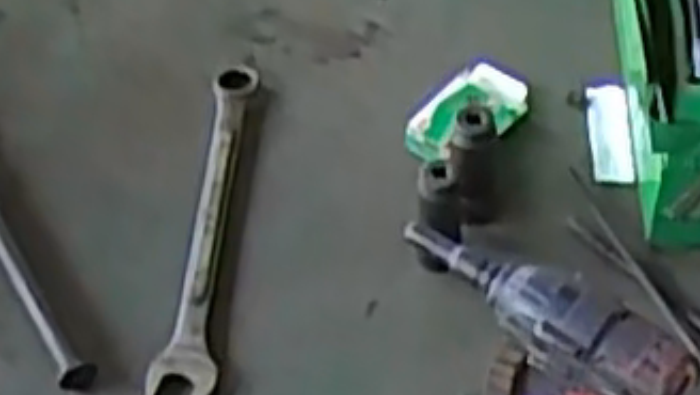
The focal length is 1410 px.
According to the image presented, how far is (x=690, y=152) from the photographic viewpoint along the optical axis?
120.8cm

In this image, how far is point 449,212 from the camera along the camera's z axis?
1.26m

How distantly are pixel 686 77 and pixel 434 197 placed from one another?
239 mm

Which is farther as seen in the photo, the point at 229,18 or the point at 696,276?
the point at 229,18

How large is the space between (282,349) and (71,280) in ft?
0.67

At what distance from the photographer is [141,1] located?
1.52m

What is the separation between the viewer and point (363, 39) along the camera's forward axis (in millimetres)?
1480

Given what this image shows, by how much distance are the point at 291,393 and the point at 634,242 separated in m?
0.36

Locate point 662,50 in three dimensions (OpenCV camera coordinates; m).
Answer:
(0.262, -0.124, 1.166)

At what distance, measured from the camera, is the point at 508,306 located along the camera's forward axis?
101.0 centimetres

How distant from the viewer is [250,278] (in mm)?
1307

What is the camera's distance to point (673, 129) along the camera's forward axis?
1.18 metres

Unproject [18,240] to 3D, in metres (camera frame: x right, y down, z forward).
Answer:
(-0.301, 0.038, 1.338)

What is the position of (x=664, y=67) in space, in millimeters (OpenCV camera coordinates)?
(264, -109, 1164)

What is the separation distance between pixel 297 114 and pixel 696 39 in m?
0.42

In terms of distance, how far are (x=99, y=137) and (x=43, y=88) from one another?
9.4 centimetres

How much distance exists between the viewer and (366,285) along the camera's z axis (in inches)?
51.23

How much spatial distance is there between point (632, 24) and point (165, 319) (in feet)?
1.58

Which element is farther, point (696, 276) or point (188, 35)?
point (188, 35)

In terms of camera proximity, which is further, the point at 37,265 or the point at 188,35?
the point at 188,35

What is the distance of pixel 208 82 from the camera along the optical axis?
55.87 inches
